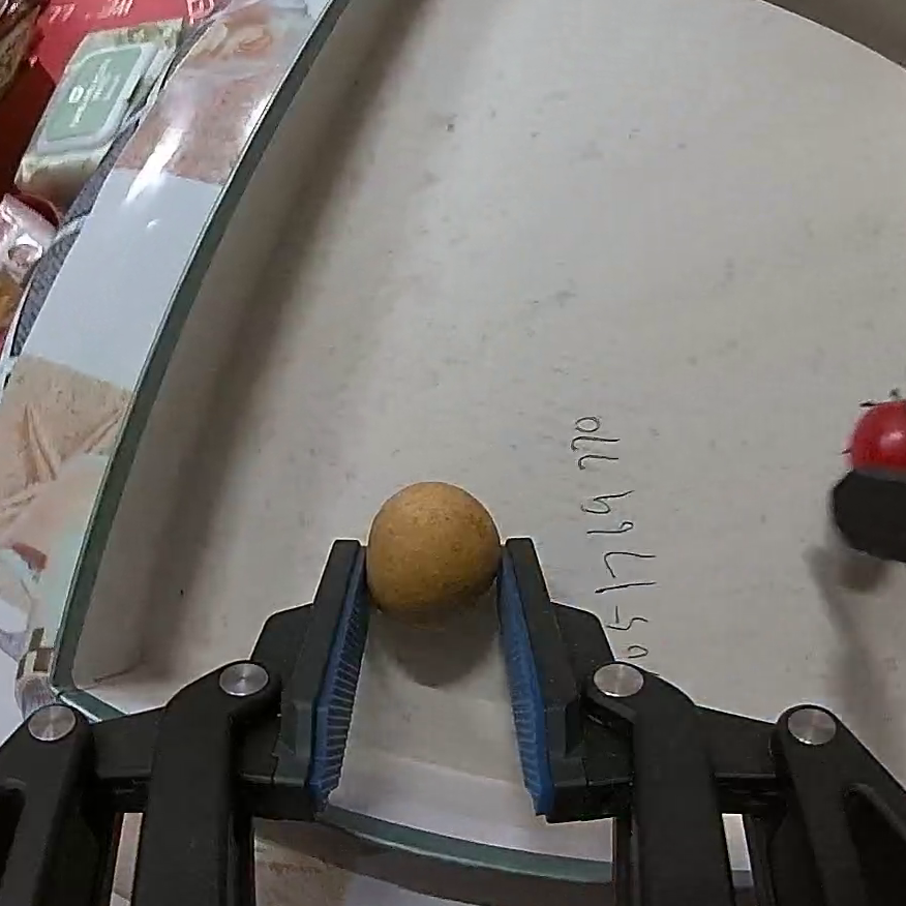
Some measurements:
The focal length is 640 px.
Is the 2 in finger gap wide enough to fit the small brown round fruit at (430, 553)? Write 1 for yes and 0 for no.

1

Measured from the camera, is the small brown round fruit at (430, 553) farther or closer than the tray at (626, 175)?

closer

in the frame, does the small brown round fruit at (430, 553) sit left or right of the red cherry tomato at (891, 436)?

left

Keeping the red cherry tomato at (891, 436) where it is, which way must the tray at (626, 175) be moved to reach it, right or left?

right

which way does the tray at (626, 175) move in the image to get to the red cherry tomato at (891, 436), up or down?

down

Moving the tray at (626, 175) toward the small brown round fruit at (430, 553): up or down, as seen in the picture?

down

